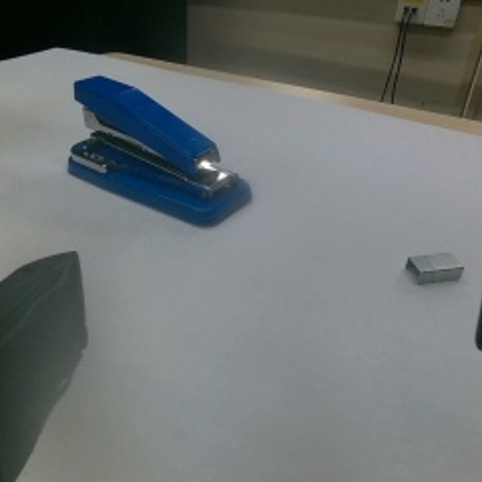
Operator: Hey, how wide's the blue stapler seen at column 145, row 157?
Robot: 2 in.
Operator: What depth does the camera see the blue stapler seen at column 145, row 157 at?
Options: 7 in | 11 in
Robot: 11 in
